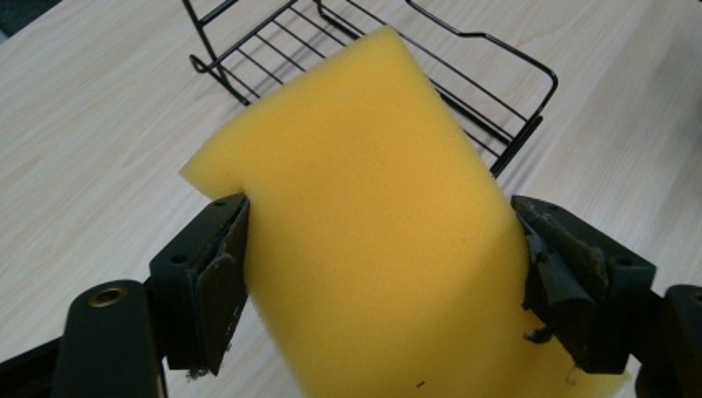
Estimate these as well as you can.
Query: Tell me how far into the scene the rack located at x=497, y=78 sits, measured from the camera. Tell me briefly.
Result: Roughly 28.9 centimetres from the viewpoint.
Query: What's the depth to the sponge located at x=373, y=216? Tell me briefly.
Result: That's 9.2 centimetres.
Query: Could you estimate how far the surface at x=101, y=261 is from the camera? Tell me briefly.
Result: Close to 23.8 centimetres.
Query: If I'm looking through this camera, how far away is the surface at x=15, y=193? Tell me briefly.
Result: Around 25.3 centimetres.
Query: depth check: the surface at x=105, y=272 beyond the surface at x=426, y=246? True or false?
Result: True
